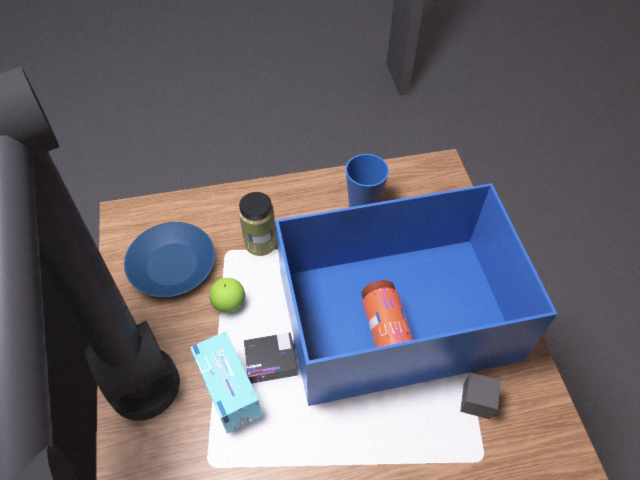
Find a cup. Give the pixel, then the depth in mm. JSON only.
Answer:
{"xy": [365, 174], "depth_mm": 1175}

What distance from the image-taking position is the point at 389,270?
3.668 ft

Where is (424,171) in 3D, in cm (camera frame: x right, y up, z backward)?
(22.3, 14.7, -126.6)

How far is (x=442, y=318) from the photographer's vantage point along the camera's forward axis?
1.060 m

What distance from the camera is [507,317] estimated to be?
1.045m

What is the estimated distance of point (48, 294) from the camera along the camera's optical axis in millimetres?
1200

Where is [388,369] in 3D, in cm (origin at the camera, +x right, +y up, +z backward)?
(10.6, -20.0, -91.3)

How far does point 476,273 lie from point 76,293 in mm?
705

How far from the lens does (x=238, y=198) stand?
48.09 inches

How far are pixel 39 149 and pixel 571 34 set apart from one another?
246.9cm

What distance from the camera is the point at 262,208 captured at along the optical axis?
3.427 feet

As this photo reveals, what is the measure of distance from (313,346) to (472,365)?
269 mm

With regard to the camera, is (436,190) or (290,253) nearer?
(290,253)

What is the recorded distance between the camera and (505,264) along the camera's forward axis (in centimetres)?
101.5

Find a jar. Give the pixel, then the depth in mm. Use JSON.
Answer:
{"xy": [258, 223], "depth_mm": 1049}

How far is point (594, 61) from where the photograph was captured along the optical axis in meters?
2.423

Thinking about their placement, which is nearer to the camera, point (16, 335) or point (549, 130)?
point (16, 335)

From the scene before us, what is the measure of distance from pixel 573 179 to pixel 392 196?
3.645ft

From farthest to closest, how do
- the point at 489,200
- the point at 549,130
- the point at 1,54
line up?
the point at 1,54, the point at 549,130, the point at 489,200
